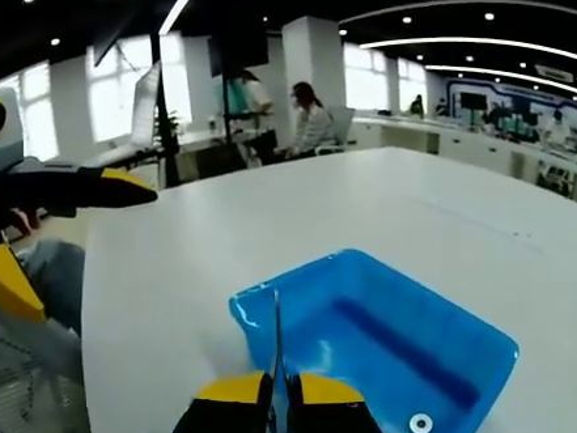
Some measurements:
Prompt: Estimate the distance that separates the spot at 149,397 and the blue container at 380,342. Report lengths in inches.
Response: The distance separating the spot at 149,397 and the blue container at 380,342 is roughly 7.3 inches.

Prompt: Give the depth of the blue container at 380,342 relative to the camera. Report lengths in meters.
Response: Along the camera's viewing axis, the blue container at 380,342 is 0.196 meters out.

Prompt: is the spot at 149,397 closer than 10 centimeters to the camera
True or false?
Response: false

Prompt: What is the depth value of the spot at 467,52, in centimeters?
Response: The estimated depth of the spot at 467,52 from the camera is 395.9 centimeters.

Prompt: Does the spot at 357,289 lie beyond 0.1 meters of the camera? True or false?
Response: true

